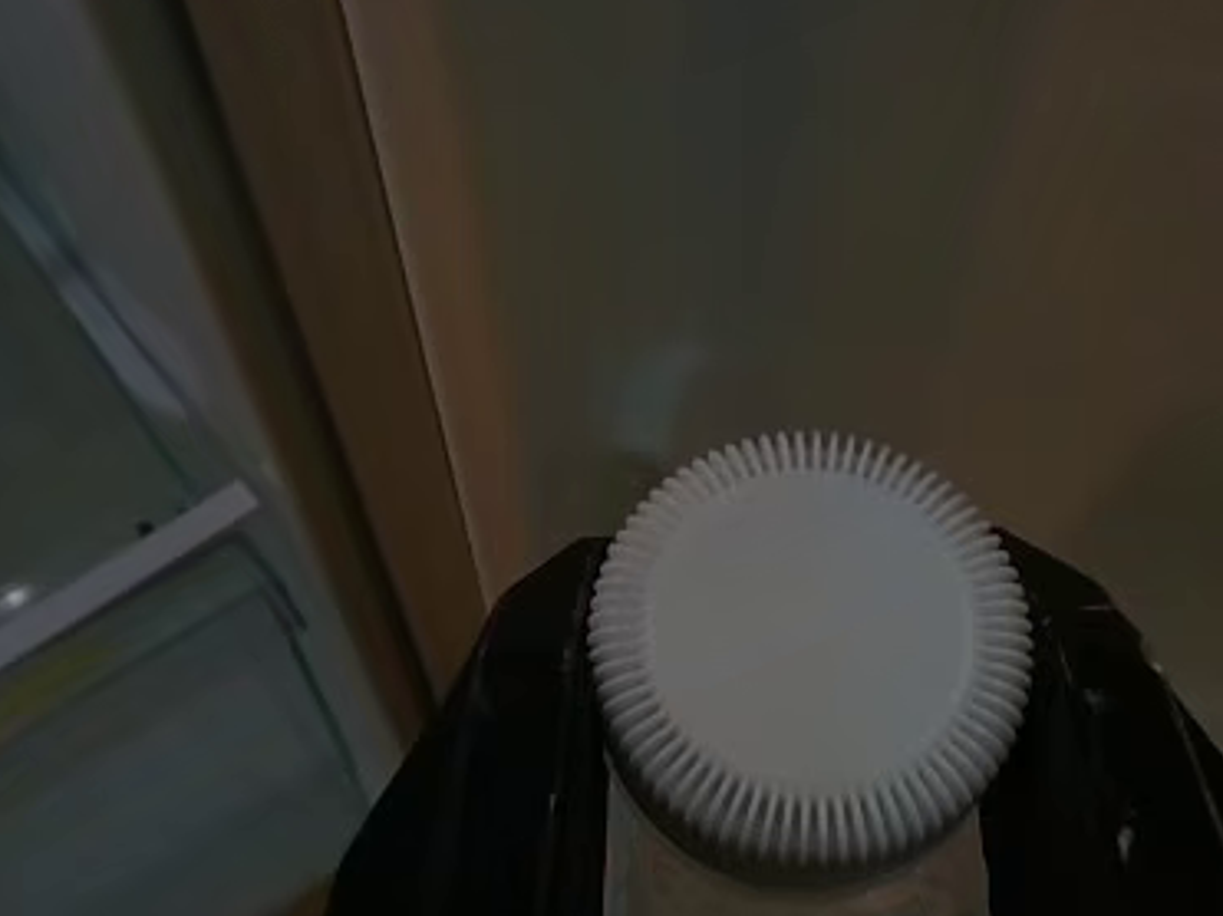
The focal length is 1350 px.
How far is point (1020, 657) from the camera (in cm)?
8.5
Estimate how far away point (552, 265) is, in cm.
22.2
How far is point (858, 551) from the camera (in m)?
0.089
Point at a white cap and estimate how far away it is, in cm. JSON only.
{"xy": [809, 607], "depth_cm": 8.7}
